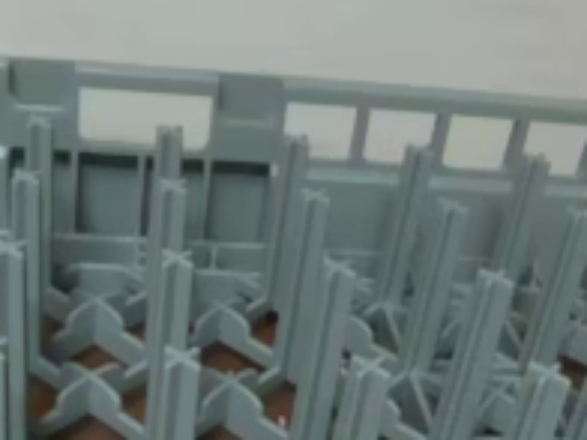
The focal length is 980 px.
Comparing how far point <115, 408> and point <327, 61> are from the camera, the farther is point <327, 61>.
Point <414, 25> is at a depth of 22.5 inches.
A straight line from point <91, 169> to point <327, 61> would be 7.7 inches long.
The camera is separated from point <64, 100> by 16.5 inches.
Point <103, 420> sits 13.9 inches from the camera.
